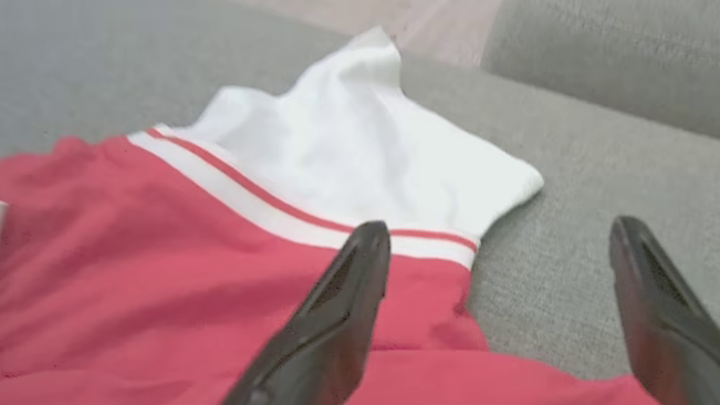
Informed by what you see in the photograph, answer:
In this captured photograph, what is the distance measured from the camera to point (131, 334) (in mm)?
188

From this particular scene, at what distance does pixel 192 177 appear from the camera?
21.1cm

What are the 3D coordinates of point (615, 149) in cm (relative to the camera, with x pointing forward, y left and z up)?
(22.4, -11.2, 2.3)

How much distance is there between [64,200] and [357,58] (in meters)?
0.132

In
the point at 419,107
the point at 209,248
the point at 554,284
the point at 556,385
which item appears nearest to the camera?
the point at 556,385

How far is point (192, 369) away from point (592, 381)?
0.117m

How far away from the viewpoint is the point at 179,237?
20.3 centimetres

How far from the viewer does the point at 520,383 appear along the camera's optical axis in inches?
5.47

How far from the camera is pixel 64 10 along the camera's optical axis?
0.360 m

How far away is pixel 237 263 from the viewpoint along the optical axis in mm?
197

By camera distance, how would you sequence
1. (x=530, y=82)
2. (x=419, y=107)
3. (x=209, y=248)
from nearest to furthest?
(x=209, y=248)
(x=419, y=107)
(x=530, y=82)

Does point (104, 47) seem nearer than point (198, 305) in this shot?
No

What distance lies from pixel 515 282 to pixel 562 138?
0.085 meters

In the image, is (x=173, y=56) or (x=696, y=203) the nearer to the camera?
(x=696, y=203)

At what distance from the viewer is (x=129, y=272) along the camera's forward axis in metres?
0.200

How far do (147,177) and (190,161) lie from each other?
0.049 ft

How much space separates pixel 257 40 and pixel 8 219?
0.151 meters

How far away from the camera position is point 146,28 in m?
0.334

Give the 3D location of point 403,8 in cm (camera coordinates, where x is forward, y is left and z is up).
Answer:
(95.4, -7.4, 33.8)

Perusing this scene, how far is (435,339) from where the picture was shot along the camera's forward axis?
15.9 cm

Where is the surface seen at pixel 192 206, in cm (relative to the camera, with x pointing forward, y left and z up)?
(20.5, 5.5, -0.1)

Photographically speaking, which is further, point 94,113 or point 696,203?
point 94,113

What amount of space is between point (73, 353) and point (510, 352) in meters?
0.131
